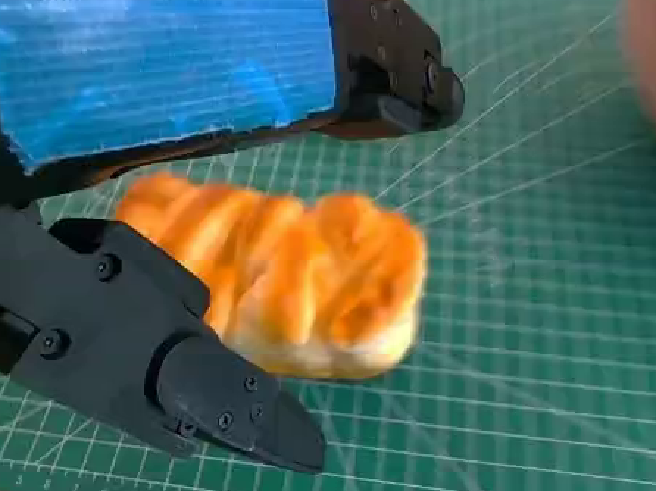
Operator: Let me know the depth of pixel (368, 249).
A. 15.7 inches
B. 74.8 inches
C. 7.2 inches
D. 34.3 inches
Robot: C. 7.2 inches
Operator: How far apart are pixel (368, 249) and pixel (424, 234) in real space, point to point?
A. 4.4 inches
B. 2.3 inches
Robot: B. 2.3 inches
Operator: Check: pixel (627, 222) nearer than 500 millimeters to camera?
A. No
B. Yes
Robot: B. Yes
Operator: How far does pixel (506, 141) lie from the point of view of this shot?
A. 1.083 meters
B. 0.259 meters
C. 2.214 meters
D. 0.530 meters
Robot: B. 0.259 meters
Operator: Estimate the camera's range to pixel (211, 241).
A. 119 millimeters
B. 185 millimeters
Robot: B. 185 millimeters
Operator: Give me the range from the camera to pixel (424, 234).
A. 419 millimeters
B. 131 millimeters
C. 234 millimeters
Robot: C. 234 millimeters
